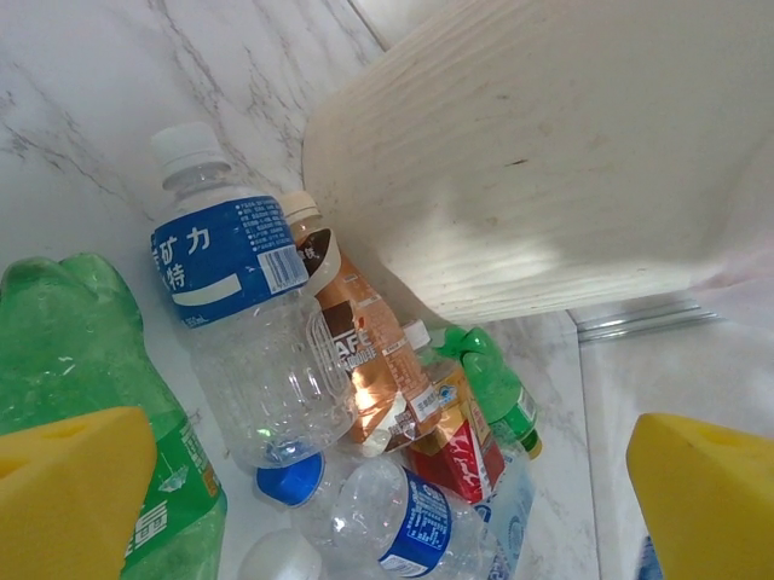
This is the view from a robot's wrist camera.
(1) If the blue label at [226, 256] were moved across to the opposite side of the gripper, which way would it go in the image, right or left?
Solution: Right.
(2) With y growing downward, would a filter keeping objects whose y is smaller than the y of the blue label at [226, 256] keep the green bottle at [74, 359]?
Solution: No.
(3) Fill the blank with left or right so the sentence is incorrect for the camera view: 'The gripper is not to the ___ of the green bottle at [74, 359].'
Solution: Right.
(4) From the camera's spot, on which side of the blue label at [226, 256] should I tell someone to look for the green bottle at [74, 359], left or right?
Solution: Left.
